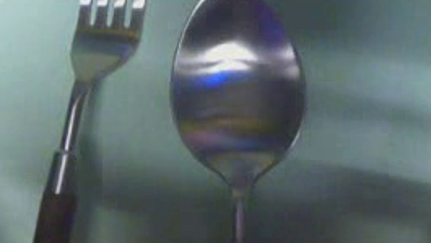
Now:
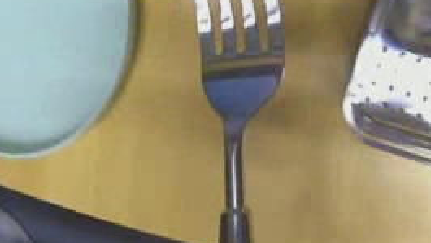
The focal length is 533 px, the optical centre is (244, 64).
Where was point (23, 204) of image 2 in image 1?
out of view
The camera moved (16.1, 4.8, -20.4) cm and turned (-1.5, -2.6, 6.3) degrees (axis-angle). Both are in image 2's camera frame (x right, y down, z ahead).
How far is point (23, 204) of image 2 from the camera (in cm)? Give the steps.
In image 1: out of view, so can't triangulate
Depth ≈ 120.0 cm
